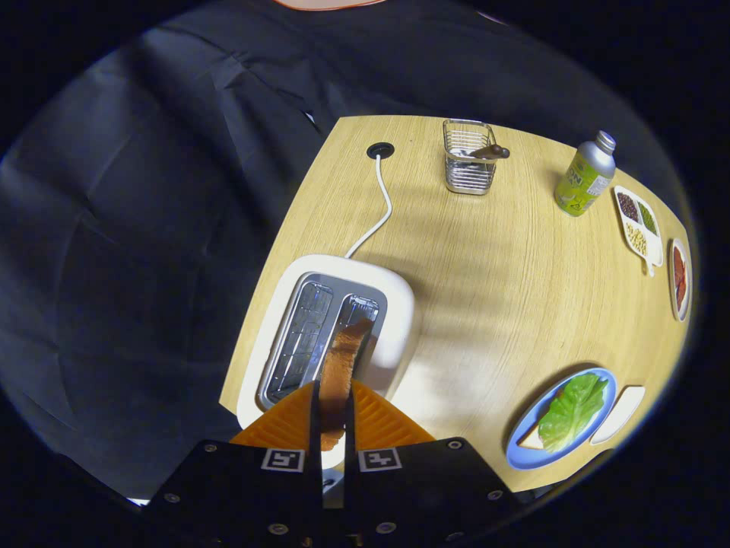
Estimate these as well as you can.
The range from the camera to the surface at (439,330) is 317 mm.
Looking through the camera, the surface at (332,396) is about 113 mm away.
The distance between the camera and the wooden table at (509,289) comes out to 303 mm.
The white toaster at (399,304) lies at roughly 181 mm from the camera.
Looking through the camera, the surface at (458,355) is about 299 mm away.
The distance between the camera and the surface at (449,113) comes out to 515 mm.
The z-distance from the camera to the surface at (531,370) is 258 mm.
